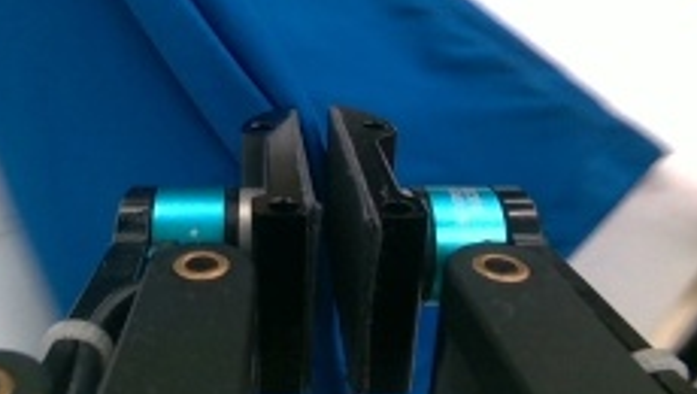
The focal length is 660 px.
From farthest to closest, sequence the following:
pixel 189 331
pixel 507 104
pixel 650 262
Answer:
1. pixel 507 104
2. pixel 650 262
3. pixel 189 331

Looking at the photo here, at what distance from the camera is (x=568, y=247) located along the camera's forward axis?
250 mm

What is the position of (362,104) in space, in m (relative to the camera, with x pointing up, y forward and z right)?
(0.035, 0.253, 0.004)

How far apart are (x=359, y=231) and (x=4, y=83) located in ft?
0.40

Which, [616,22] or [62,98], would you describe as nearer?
[62,98]

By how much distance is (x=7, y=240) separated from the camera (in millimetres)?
171

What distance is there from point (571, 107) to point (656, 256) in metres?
0.07

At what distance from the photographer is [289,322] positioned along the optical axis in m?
0.09

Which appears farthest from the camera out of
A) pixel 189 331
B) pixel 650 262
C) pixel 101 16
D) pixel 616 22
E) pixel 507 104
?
pixel 616 22

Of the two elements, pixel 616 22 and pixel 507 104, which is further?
pixel 616 22

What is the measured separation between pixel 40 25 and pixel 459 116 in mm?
167

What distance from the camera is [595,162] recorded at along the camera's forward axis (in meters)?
0.28

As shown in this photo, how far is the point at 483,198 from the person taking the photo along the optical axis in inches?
3.65

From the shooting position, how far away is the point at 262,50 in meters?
0.14

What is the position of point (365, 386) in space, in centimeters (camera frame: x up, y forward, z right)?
(-2.6, 9.2, 0.2)

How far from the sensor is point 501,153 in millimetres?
267

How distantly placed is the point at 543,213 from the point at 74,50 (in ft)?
0.58

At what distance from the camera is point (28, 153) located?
164 millimetres

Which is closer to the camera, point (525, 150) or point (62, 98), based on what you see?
point (62, 98)

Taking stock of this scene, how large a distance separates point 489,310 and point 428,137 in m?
0.19

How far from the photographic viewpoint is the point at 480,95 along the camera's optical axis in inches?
11.08

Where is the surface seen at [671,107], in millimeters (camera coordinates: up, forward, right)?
(44, 338, 153)

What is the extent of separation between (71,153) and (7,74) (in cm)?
2.9
